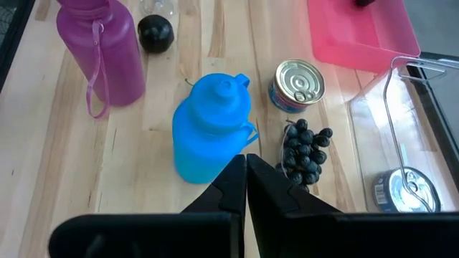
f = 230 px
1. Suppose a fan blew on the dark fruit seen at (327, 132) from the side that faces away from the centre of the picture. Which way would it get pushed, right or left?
left
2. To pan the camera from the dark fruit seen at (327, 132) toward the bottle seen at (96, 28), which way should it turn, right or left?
left
